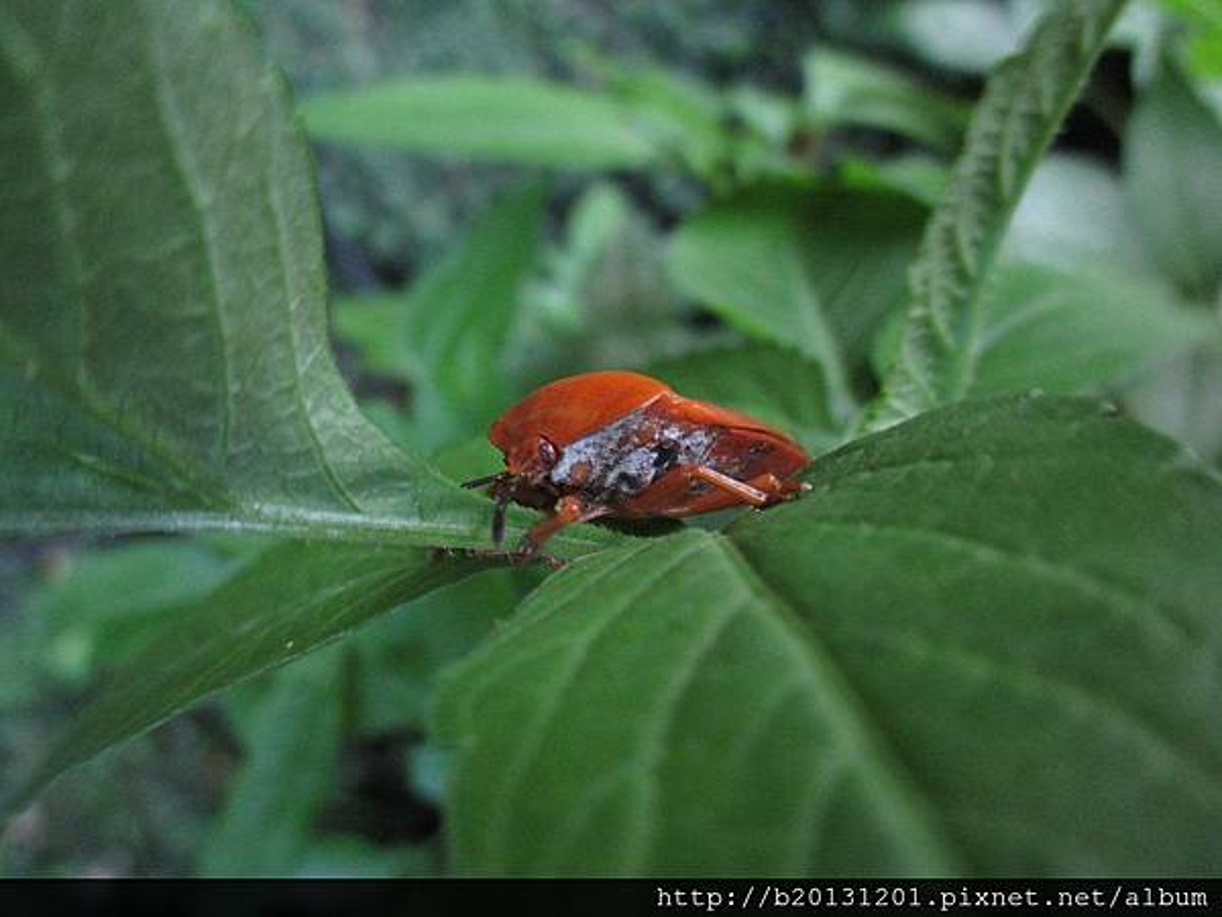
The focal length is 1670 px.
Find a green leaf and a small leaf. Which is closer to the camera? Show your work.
Green leaf: at (487, 123), depth ≈ 17.0 cm
Small leaf: at (245, 636), depth ≈ 7.3 cm
Comparison: 7.3 < 17.0
Closer to the camera: small leaf
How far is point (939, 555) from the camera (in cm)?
6.0
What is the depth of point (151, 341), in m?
0.065
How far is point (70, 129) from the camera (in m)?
0.061
